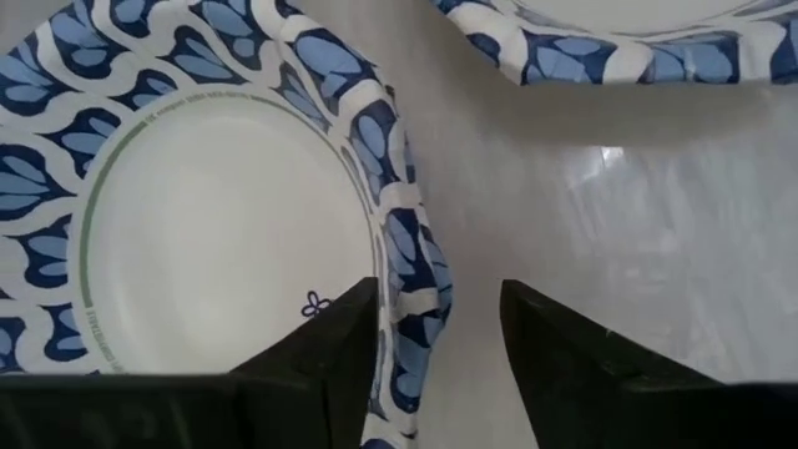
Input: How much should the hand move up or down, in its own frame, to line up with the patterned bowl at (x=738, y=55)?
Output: Roughly 6.0 centimetres up.
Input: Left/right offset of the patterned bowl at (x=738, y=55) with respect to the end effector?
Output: Should be 6.3 centimetres to the right.
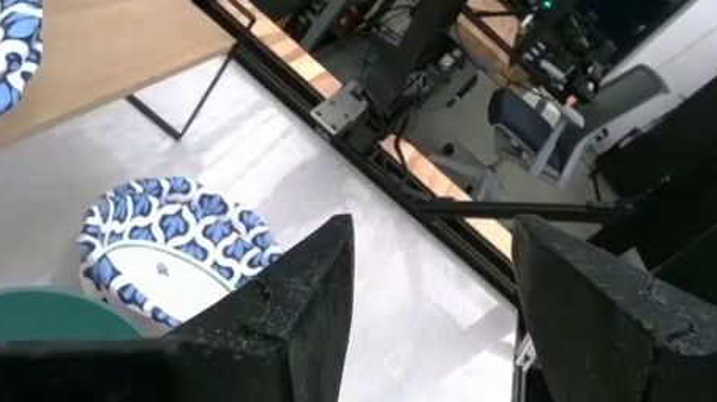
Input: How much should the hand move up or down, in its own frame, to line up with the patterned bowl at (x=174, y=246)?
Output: Roughly 18.6 centimetres down.
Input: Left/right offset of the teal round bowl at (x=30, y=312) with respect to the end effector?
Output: Should be 21.5 centimetres to the left.
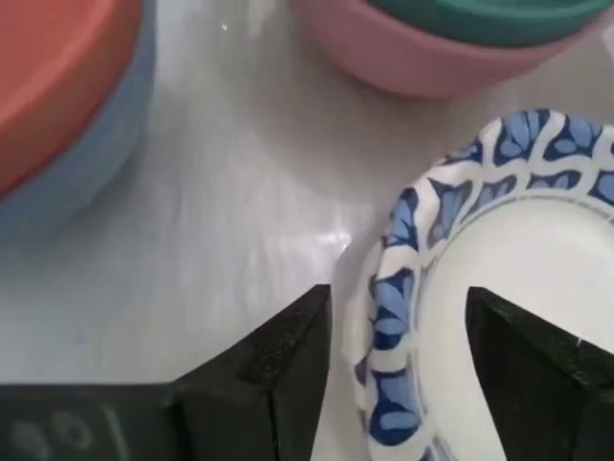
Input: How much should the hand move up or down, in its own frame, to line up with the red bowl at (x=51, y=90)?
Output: Roughly 5.3 centimetres up.
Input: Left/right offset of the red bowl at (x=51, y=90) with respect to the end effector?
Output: Should be 7.2 centimetres to the left.
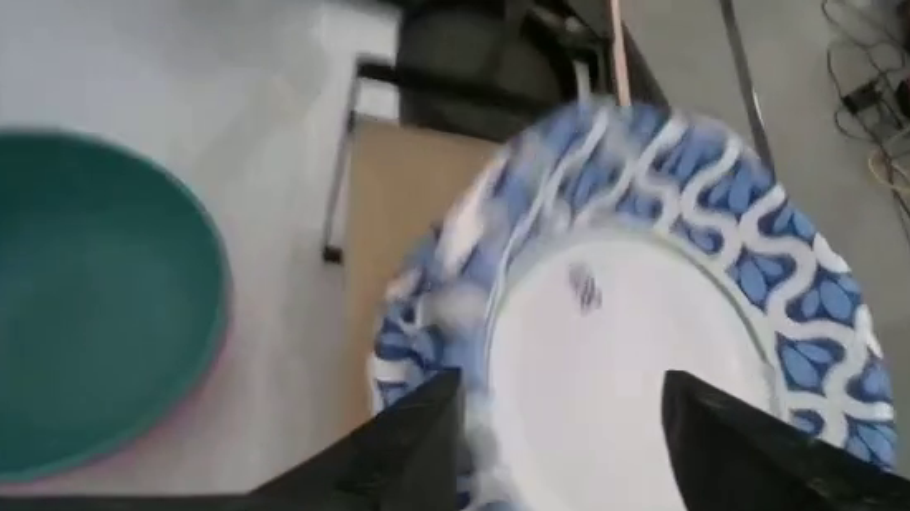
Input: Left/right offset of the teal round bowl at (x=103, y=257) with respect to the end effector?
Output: Should be 21.7 centimetres to the left.
